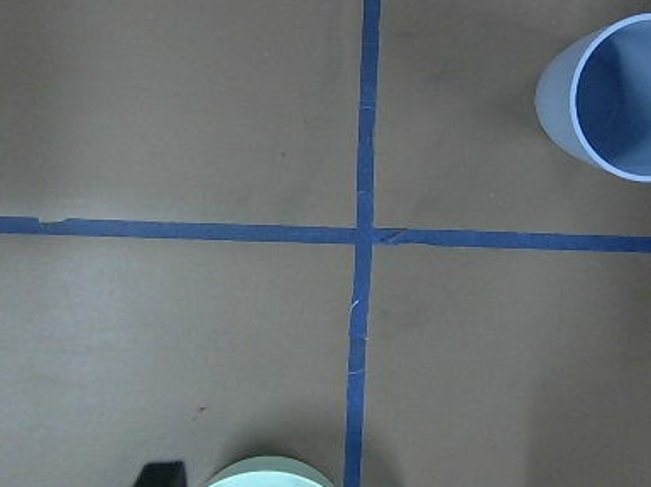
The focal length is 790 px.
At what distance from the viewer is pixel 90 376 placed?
48.3cm

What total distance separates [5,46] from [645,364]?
1.394 feet

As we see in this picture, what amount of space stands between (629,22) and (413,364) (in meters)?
0.238

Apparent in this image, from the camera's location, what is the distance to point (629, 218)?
470 millimetres

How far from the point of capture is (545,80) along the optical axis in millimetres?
432

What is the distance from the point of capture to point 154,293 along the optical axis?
1.557ft

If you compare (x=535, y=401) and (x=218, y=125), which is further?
(x=535, y=401)

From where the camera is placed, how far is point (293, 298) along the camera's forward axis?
47.6 cm

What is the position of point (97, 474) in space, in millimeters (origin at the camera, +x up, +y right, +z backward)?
(-140, -138, -495)

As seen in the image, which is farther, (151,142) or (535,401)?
(535,401)

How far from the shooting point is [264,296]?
476 mm

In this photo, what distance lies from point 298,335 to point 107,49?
0.658ft

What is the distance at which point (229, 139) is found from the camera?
45.8 cm

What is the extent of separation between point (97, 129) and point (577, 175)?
0.284 metres

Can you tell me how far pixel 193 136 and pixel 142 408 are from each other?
0.167 m

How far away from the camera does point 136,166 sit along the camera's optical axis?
46.1cm

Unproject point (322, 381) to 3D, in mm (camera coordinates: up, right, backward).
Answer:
(-84, -2, -486)

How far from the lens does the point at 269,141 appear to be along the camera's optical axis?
0.459 m

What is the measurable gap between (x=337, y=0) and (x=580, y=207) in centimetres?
19.0

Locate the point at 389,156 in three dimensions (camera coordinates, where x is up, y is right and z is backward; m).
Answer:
(0.051, 0.038, -0.461)
